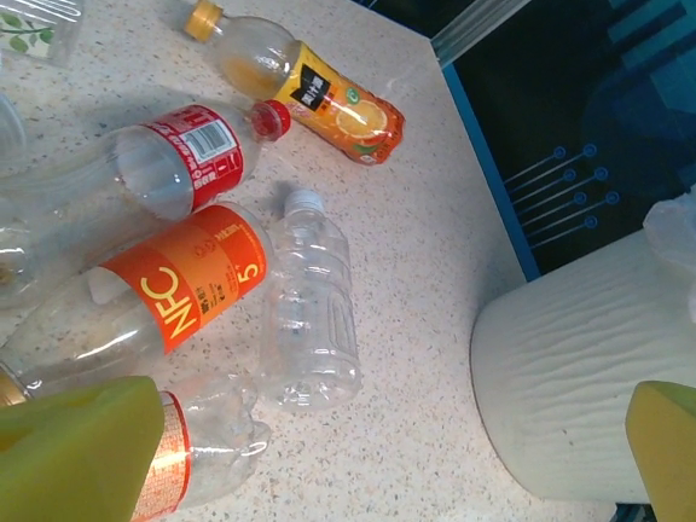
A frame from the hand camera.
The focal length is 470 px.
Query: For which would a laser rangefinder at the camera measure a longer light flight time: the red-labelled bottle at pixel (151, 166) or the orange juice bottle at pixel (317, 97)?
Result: the orange juice bottle
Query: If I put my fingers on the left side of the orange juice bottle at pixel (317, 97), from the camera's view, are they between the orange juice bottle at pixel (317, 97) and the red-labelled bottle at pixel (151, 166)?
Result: yes
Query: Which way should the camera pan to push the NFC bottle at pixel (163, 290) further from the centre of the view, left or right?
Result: right
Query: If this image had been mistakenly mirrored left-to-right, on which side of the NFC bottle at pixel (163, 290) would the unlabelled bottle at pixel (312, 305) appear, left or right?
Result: left
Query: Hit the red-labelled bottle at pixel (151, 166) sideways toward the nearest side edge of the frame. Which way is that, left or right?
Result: left
